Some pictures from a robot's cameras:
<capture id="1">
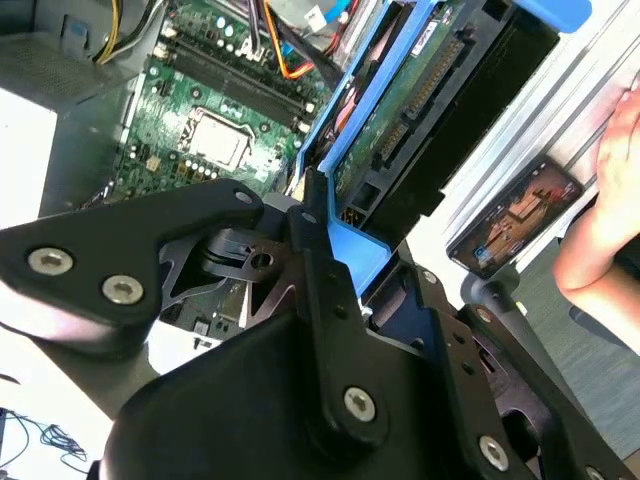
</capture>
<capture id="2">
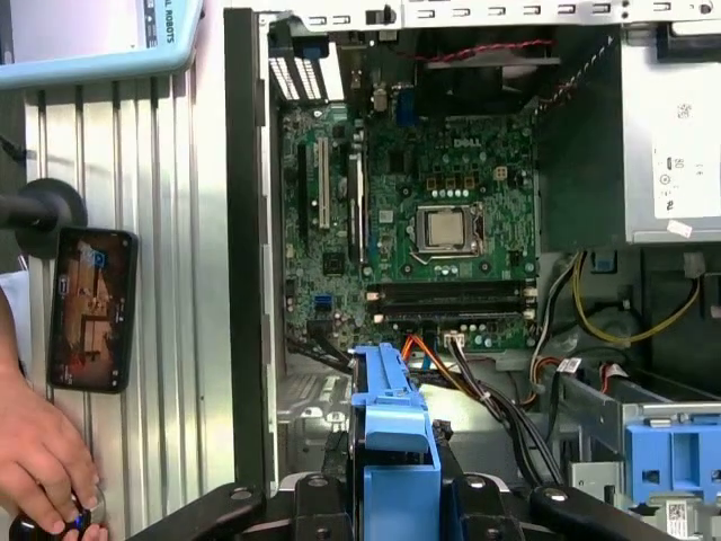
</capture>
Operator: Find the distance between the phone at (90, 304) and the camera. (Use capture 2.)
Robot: 17.6 inches
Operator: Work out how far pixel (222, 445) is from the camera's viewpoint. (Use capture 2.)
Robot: 17.9 inches
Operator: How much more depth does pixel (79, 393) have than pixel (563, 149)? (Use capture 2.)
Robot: 3.1 inches
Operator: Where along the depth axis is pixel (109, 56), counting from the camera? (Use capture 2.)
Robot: 16.6 inches
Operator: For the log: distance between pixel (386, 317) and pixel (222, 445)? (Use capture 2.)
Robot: 8.6 inches
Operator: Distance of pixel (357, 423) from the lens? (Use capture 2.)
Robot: 5.8 inches
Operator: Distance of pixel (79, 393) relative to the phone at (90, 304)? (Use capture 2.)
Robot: 3.8 inches
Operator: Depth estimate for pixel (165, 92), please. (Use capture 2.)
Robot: 17.9 inches
